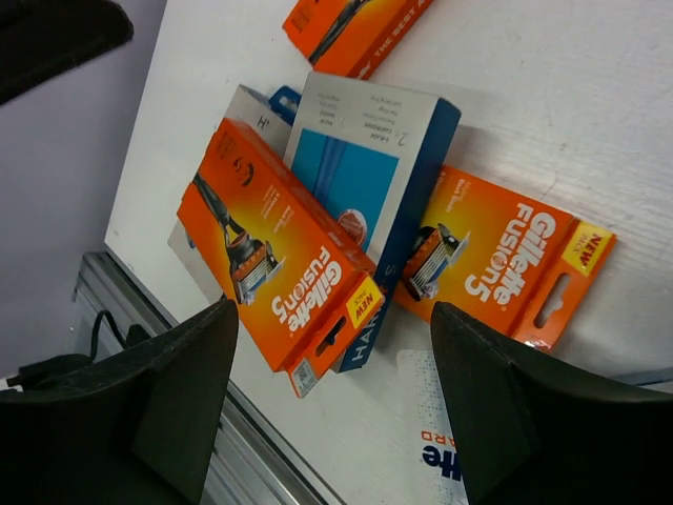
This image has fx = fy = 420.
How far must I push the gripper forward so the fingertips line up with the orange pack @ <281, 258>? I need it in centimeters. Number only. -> 9.6
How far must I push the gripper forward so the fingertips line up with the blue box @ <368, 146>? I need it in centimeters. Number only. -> 14.2
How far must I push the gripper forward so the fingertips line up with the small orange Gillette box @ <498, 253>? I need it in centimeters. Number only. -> 7.9
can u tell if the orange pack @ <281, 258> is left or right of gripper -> left
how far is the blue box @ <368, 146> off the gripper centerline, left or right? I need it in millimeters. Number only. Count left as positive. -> -25
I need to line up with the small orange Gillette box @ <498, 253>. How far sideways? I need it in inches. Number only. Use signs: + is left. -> -4.1
